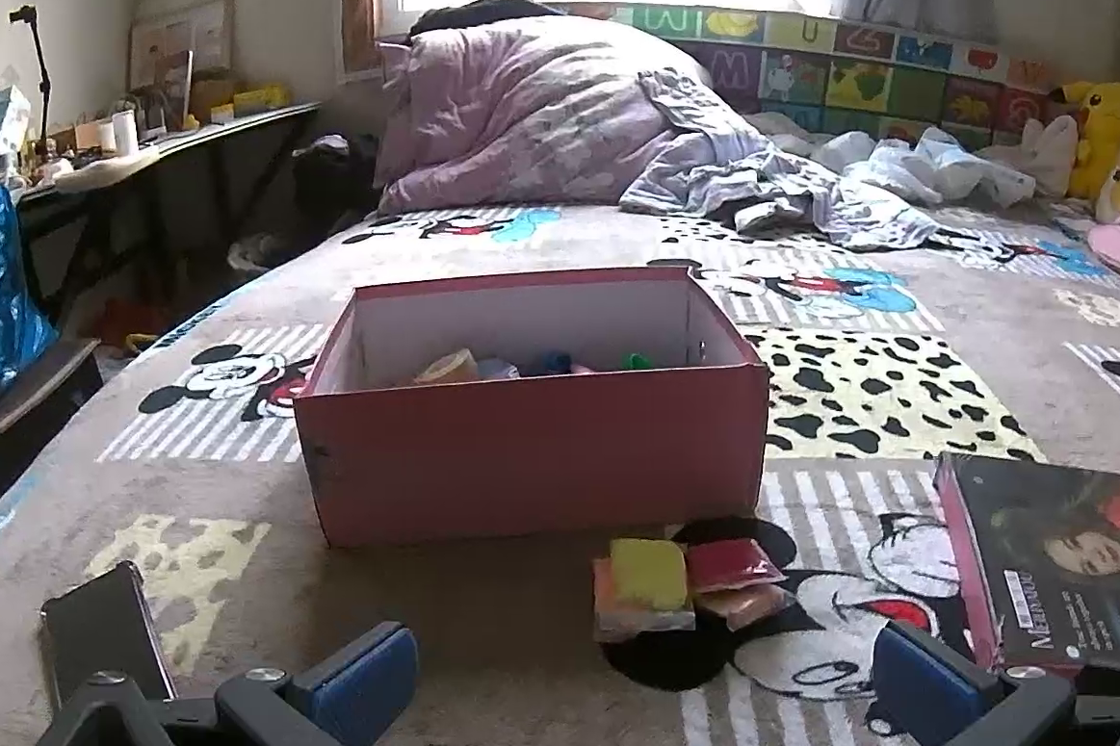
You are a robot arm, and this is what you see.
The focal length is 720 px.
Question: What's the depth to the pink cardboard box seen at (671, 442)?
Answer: Depth: 17 inches.

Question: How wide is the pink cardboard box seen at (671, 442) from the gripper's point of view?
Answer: About 11 inches.

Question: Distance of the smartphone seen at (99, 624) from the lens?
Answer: Estimated at 13 inches.

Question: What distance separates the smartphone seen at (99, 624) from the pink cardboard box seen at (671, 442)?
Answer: It's about 15 inches.

